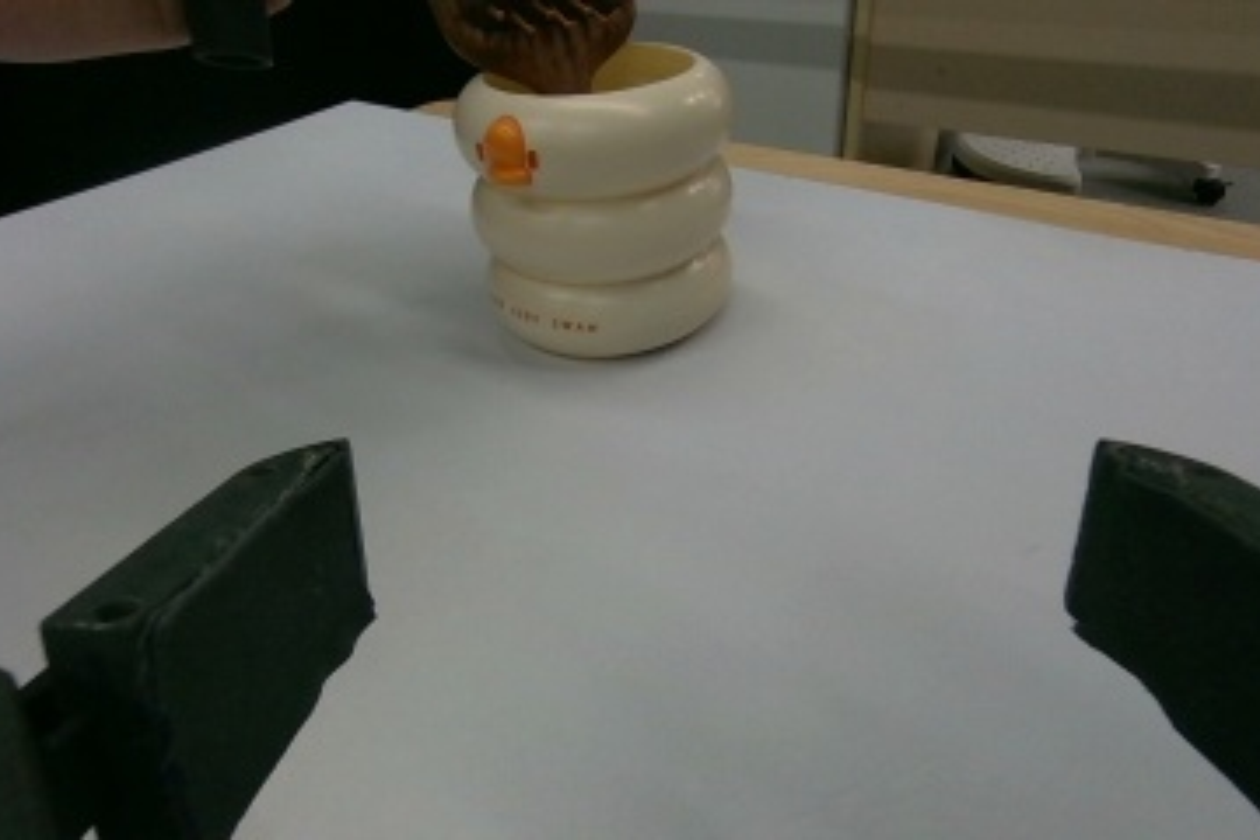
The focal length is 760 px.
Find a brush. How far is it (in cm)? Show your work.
Pixel: (540, 40)
Edges: (449, 47), (621, 47)
Size in the image = 621 - 449 = 172 px
Physical size ≈ 6.3 cm
Depth = focal length × physical size / size in the image = 760 × 6.3 / 172 = 27.8 cm
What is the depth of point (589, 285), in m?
0.280
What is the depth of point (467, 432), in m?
0.272
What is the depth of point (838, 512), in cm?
23.0
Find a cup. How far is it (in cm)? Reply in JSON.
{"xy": [607, 211], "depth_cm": 26.4}
